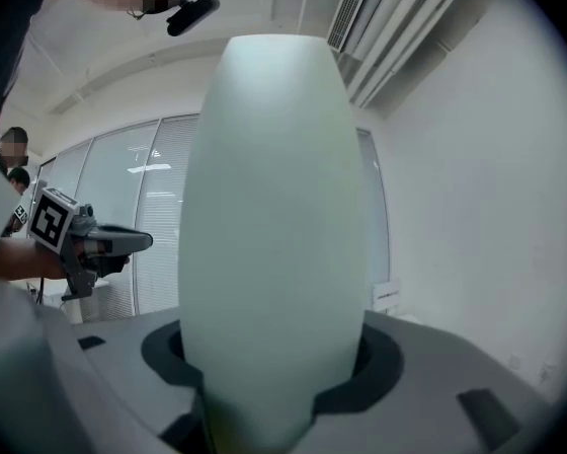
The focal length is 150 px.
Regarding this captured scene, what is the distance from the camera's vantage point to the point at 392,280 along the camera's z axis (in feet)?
4.120

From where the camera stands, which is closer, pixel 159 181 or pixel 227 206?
pixel 227 206

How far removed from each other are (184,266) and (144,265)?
4.261 ft

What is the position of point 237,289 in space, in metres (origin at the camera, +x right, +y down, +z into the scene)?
(-0.017, 0.023, 0.053)

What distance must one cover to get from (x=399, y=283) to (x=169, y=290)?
1.952m

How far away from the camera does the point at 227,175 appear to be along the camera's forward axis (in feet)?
0.176

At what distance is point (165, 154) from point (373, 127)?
2.121 metres

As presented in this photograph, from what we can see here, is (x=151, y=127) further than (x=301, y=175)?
Yes

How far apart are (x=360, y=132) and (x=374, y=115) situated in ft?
1.415

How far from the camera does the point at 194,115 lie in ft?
3.467

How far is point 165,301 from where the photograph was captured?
0.866 m

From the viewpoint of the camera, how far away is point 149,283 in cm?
85.1

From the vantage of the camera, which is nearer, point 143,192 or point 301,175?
point 301,175

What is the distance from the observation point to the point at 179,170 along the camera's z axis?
3.265 ft

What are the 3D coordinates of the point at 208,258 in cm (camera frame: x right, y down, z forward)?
(-2.8, 1.2, 5.3)

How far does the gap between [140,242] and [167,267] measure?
94.8 centimetres

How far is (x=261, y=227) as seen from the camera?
0.054 metres

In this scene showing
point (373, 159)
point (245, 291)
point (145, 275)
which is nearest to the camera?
point (245, 291)

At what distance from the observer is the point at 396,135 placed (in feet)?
4.395

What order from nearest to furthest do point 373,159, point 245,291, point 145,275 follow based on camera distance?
point 245,291, point 145,275, point 373,159

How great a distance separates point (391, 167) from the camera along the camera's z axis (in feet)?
4.610

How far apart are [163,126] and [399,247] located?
8.129 ft

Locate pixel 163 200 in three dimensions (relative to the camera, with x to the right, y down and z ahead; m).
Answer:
(-0.899, -0.200, 0.945)
